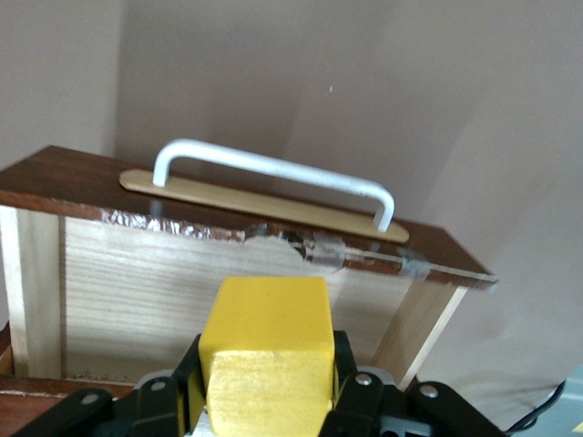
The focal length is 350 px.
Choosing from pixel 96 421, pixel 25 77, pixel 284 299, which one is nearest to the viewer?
pixel 96 421

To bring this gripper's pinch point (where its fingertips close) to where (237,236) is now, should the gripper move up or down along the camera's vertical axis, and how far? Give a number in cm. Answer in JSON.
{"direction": "up", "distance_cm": 5.0}

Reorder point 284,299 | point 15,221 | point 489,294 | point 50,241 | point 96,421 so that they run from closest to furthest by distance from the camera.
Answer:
point 96,421
point 284,299
point 15,221
point 50,241
point 489,294

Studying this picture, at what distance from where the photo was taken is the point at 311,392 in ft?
0.437

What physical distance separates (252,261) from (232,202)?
0.256 feet

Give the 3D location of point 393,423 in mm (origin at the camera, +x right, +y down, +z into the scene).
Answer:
(29, 60, 103)

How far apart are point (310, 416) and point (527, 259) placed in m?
0.490

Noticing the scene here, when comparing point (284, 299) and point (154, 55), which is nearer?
point (284, 299)

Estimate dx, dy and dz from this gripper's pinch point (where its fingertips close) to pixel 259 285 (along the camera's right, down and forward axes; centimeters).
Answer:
(-0.5, -2.9, 0.3)

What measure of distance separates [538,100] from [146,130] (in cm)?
41.7

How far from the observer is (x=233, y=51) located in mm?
324

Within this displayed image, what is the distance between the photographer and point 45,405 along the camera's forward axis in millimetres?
251

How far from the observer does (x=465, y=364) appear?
611 mm

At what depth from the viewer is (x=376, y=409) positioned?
0.324 feet

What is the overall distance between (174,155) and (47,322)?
0.182m

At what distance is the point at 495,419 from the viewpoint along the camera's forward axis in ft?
2.366

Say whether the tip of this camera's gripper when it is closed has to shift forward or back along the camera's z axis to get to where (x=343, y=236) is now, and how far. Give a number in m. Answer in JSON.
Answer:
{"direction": "forward", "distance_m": 0.075}

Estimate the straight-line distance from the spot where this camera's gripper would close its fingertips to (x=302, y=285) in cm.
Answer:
3.3

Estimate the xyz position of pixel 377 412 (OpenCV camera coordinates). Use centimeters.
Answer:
(2.3, 5.4, 9.8)

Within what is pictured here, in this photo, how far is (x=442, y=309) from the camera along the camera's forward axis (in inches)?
11.05

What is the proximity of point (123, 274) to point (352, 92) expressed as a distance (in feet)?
0.894

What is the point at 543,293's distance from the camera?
1.771 feet

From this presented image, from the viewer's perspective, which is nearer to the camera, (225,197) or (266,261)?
(225,197)

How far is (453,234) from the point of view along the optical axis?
46.1 centimetres

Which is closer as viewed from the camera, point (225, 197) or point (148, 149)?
point (225, 197)

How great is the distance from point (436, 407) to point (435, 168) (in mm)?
353

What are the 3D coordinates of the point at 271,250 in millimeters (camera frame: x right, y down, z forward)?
(-19, 25, 291)
